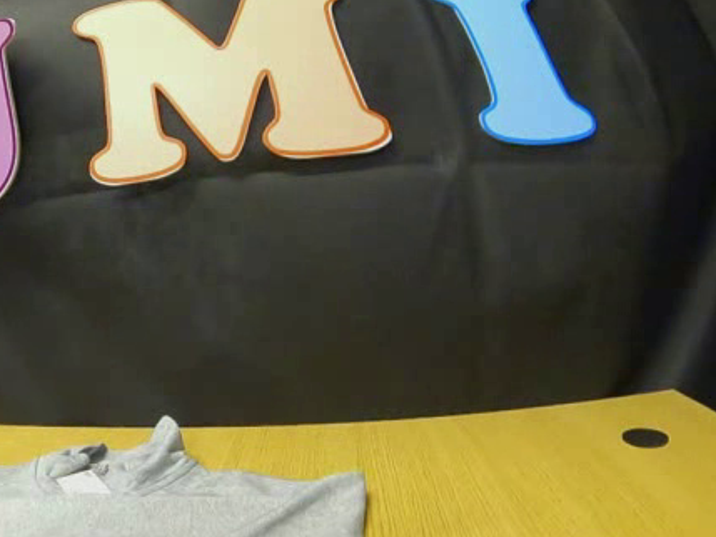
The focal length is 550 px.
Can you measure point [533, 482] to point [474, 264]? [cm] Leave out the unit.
28.8

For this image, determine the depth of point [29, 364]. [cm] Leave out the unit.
59.9

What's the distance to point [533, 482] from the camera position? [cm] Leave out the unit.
43.3

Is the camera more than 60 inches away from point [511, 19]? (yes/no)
No

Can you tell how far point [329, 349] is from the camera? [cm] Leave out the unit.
62.2

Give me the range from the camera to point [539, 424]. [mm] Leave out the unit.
571

